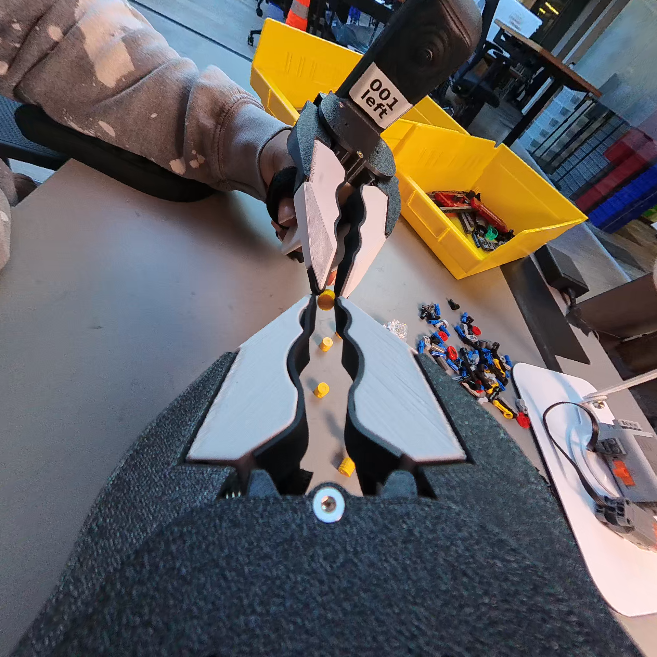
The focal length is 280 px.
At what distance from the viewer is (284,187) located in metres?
0.19

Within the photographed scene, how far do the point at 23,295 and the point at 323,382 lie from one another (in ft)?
0.71

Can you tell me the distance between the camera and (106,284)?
0.21 m

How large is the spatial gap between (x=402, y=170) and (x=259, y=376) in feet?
1.41

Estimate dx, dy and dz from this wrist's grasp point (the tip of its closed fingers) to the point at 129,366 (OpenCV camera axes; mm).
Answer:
(-133, 40, 32)

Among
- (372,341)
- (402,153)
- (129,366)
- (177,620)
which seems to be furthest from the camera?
(402,153)

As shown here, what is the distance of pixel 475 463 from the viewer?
63 mm

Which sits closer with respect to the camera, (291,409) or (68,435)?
(291,409)

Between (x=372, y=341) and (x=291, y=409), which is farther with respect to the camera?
(x=372, y=341)

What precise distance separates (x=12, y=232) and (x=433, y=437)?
30.5cm

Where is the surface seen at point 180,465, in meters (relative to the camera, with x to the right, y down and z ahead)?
(-0.033, 0.031, 0.062)

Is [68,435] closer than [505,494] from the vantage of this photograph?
No

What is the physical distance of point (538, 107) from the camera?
2.51 m

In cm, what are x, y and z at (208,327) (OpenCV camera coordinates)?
(-9.6, 0.0, 22.1)

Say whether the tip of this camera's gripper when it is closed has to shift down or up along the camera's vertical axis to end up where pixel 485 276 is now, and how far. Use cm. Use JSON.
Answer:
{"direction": "up", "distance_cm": 6.9}

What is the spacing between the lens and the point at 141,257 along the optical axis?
9.08 inches

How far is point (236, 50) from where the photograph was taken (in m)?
2.28

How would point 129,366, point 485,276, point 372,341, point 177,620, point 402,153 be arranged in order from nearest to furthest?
1. point 177,620
2. point 372,341
3. point 129,366
4. point 402,153
5. point 485,276

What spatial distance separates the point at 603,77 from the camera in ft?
12.75

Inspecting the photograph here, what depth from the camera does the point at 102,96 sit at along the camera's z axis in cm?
23.5

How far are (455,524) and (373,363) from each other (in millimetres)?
49

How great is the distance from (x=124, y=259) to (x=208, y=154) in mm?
124

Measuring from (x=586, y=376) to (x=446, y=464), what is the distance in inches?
19.01

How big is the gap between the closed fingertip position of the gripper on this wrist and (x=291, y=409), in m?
0.09

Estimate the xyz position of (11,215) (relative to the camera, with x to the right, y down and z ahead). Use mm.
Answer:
(-239, -86, 208)

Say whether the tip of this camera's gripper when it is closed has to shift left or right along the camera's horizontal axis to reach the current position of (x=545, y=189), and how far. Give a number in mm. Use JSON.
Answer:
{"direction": "right", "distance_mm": 395}

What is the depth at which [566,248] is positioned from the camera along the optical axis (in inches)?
111.89
